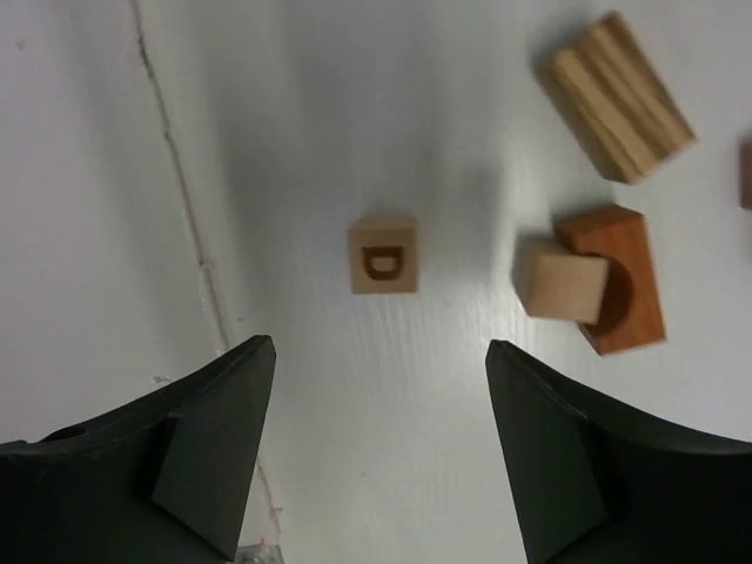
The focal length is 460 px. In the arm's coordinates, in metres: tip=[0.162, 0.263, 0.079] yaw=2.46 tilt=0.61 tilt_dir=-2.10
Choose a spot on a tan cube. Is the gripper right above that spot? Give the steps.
Tan cube: at (382, 246)
Going straight down, the gripper lands at: (392, 300)
Error right in the image ≈ -0.005 m
Error up in the image ≈ 0.025 m
Image right, in the arm's axes = (cos(yaw), sin(yaw)) = (cos(2.46), sin(2.46)) = (-0.777, 0.630)
Image up, in the arm's axes = (-sin(yaw), cos(yaw)) = (-0.630, -0.777)
Move = error right * image right + error up * image up = -0.005 * (-0.777, 0.630) + 0.025 * (-0.630, -0.777) = (-0.012, -0.023) m
Target = tip + move = (0.162, 0.263) + (-0.012, -0.023) = (0.150, 0.240) m
Length of the move = sqrt((-0.012)^2 + (-0.023)^2) = 0.026 m
Lined up (within 0.02 m)? 0.026 >= 0.02, so no
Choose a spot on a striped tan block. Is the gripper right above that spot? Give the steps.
Striped tan block: at (602, 82)
Going straight down, the gripper lands at: (392, 300)
Error right in the image ≈ 0.080 m
Error up in the image ≈ 0.090 m
Image right, in the arm's axes = (cos(yaw), sin(yaw)) = (cos(2.46), sin(2.46)) = (-0.777, 0.630)
Image up, in the arm's axes = (-sin(yaw), cos(yaw)) = (-0.630, -0.777)
Move = error right * image right + error up * image up = 0.080 * (-0.777, 0.630) + 0.090 * (-0.630, -0.777) = (-0.119, -0.020) m
Target = tip + move = (0.162, 0.263) + (-0.119, -0.020) = (0.043, 0.243) m
Length of the move = sqrt((-0.119)^2 + (-0.020)^2) = 0.121 m
Lined up (within 0.02 m)? 0.121 >= 0.02, so no
